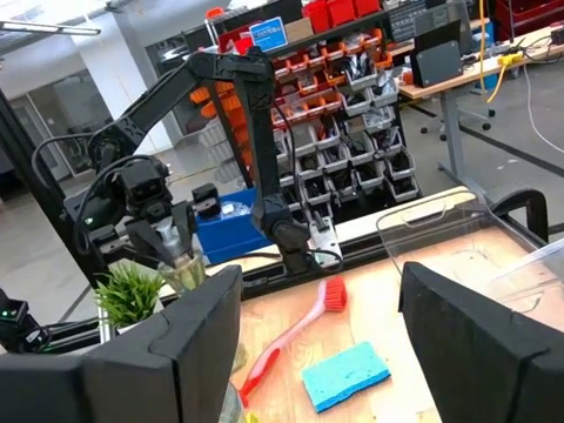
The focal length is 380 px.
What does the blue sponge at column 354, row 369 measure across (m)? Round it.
0.06 metres
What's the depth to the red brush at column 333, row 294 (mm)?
627 millimetres
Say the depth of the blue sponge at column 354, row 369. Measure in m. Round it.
0.49 metres
